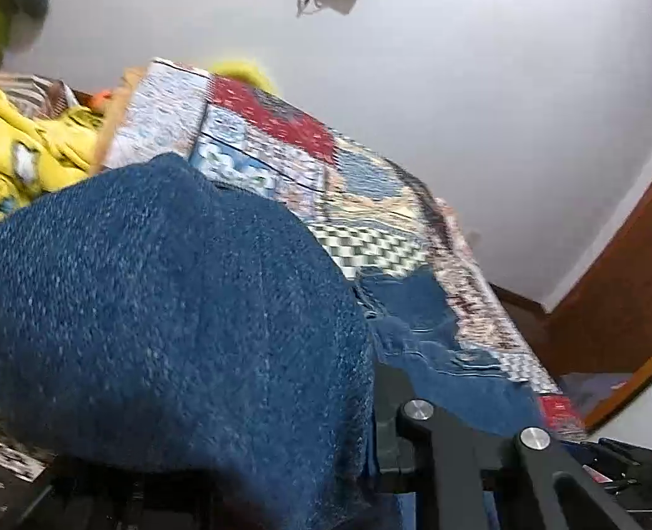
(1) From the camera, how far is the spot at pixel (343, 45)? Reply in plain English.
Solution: I'd say 1192 millimeters.
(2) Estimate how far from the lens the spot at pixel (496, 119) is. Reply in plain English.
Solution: It's 1422 millimeters away.
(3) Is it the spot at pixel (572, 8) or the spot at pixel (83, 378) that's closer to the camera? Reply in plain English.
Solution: Closer: the spot at pixel (83, 378)
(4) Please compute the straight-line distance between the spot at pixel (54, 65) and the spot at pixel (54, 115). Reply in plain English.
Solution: They're about 783 millimeters apart.
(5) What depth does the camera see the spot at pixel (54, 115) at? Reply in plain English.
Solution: It's about 605 millimeters away.
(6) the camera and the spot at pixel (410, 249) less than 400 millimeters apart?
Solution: no
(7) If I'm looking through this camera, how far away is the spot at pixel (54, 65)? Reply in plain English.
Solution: 1042 millimeters or so.
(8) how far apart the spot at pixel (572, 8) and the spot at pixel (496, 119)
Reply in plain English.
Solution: Close to 652 millimeters.
